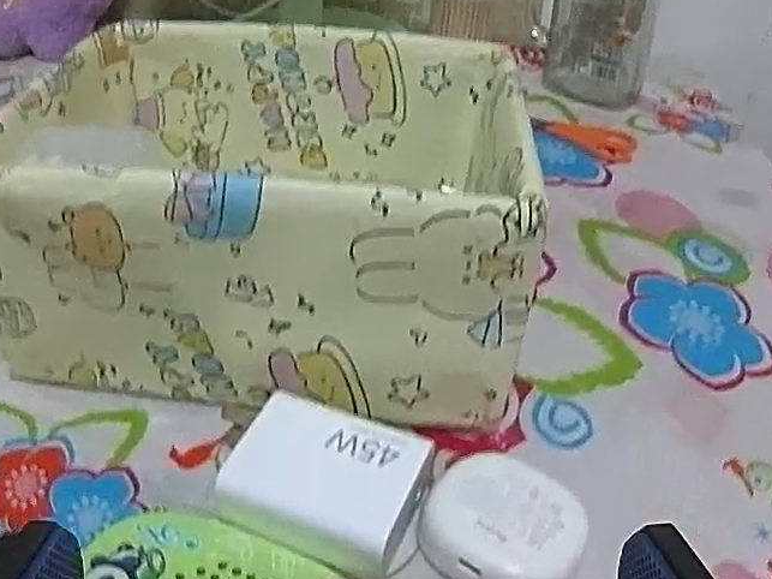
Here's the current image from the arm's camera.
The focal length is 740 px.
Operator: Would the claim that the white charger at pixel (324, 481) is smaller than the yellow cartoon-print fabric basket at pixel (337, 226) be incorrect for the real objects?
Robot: No.
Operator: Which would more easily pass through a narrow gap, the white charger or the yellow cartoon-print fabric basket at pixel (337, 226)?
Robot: The white charger.
